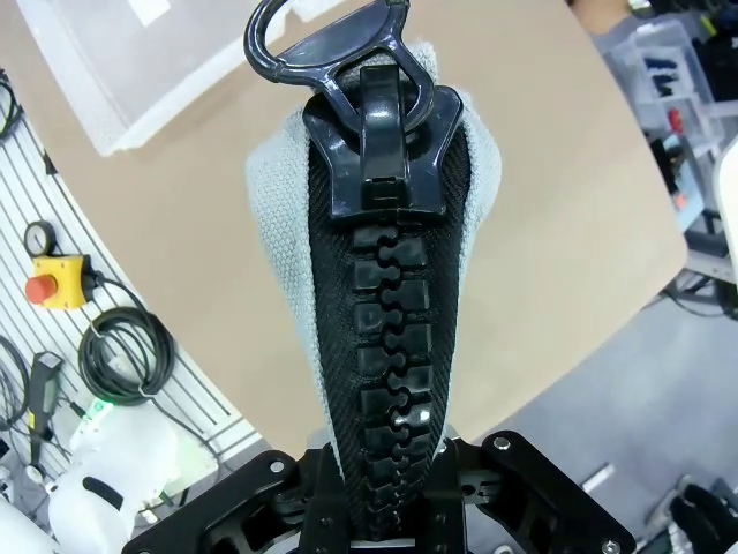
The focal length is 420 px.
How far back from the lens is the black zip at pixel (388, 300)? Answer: 77 mm
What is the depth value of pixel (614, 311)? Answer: 472 mm
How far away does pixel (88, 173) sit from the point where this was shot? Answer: 377 mm
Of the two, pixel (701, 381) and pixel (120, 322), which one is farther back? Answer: pixel (701, 381)
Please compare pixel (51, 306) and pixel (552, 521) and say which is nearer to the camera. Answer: pixel (552, 521)
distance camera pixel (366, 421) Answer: 78 mm
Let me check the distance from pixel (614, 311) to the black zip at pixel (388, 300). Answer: 502 mm
